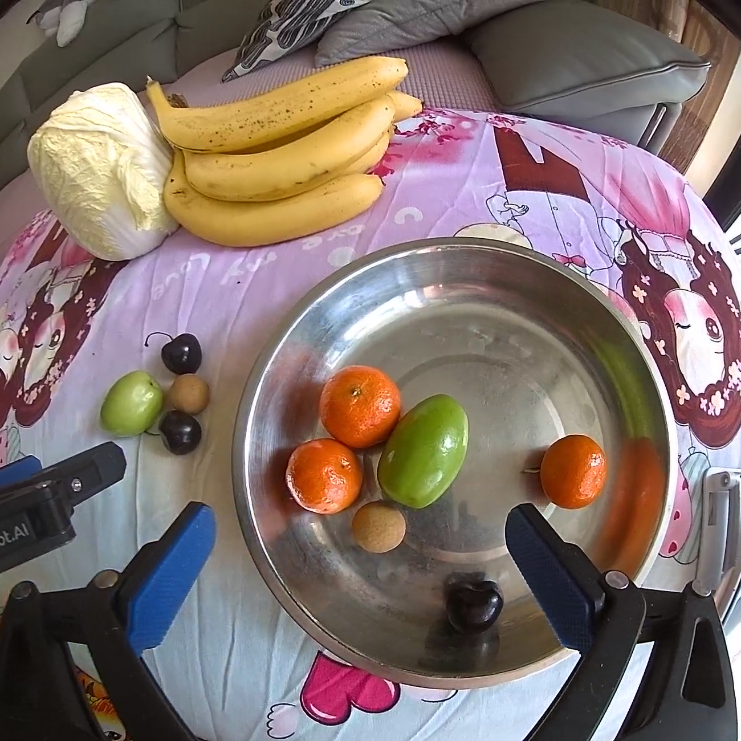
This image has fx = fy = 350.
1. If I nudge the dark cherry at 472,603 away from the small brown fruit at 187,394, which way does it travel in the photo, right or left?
right
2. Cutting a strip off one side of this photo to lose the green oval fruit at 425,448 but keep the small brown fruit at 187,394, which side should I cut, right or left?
right
